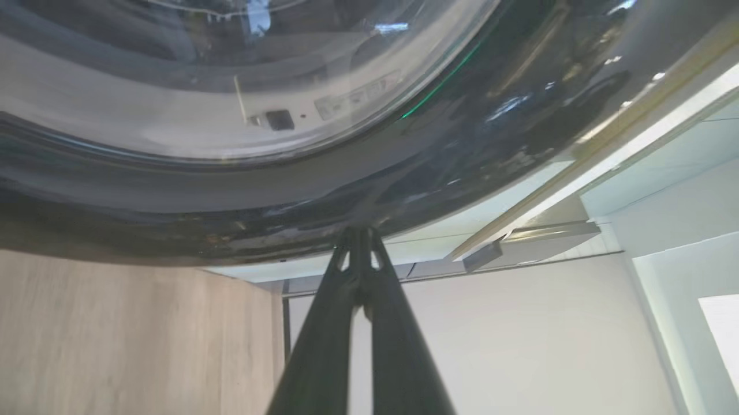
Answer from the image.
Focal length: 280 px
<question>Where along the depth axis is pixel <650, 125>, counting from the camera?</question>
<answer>11.9 in</answer>
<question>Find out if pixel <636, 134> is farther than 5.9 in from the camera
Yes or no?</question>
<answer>yes</answer>
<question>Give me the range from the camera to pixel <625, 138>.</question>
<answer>13.1 in</answer>
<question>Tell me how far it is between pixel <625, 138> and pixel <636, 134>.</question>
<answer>0.6 in</answer>
